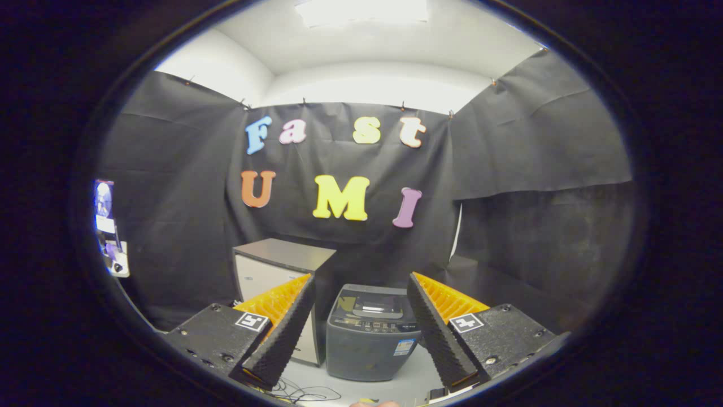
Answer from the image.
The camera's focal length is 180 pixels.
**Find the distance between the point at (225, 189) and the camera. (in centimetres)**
It's roughly 74.0 centimetres from the lens.

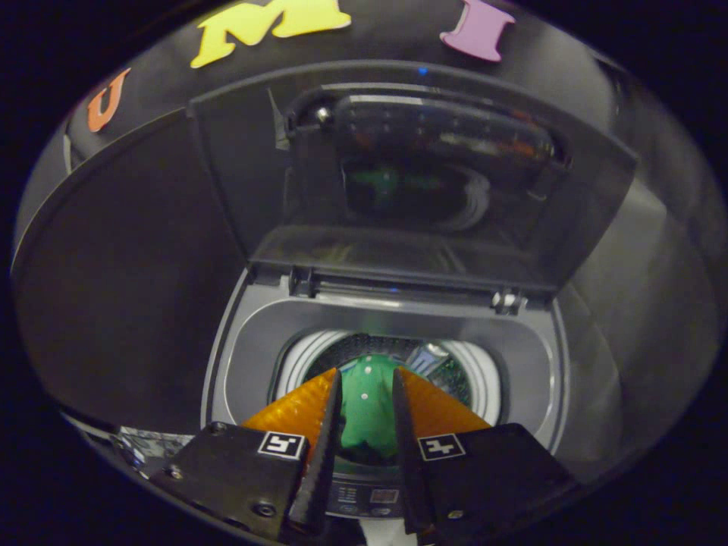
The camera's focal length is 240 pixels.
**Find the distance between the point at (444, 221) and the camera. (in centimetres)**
It's roughly 18.7 centimetres from the lens.

